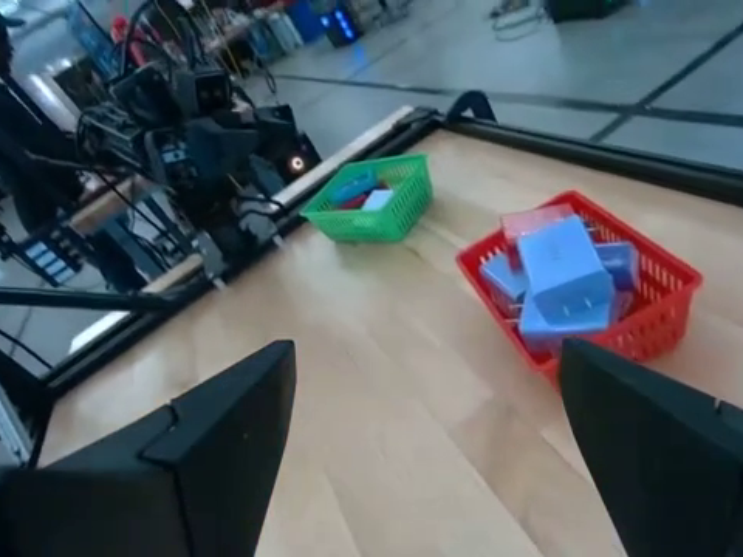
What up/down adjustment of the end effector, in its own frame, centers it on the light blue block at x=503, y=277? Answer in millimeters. The gripper's vertical error to the light blue block at x=503, y=277, expressed in its own frame, is 81mm down.
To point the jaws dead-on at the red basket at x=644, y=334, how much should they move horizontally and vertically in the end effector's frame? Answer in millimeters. In the tool frame, pointing the fingers straight at the red basket at x=644, y=334 calls for a shift of 146mm to the right and 84mm down.
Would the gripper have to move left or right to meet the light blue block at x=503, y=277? Aligning the TCP with the light blue block at x=503, y=277 requires a shift to the right.
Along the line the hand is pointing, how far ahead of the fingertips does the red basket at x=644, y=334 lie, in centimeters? The red basket at x=644, y=334 lies ahead of the gripper tips, along the gripper axis, by 17.7cm.
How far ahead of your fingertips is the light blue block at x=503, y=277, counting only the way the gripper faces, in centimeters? Depth-wise, along the approach, the light blue block at x=503, y=277 lies in front of the fingers by 26.7cm.
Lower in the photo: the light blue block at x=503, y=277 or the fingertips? In the photo, the fingertips appear lower than the light blue block at x=503, y=277.
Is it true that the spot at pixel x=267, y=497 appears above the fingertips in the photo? No.
